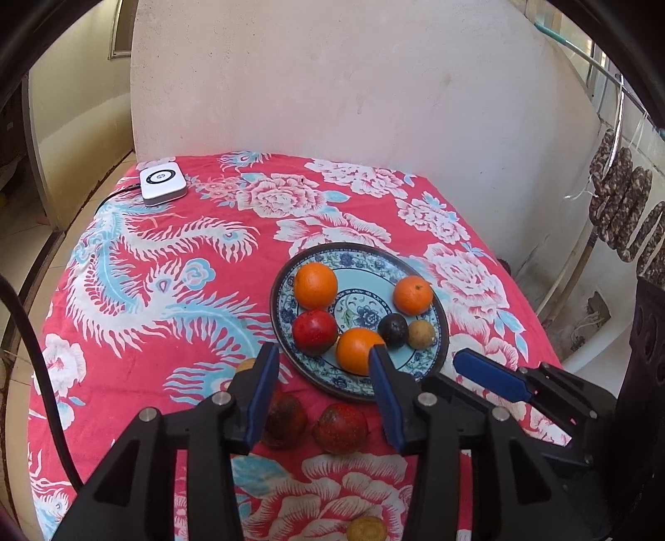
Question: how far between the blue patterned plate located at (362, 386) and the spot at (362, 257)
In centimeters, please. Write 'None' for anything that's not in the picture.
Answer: ~12.6 cm

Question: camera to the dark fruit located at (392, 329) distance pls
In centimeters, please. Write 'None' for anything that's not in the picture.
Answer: ~17.6 cm

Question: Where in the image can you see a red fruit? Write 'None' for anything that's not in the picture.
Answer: (314, 331)

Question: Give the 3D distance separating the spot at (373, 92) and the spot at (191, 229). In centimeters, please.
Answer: ~35.1 cm

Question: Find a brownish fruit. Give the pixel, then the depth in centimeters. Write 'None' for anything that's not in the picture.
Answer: (421, 333), 17.8 cm

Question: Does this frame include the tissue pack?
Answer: No

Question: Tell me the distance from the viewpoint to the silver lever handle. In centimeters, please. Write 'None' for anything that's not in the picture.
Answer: None

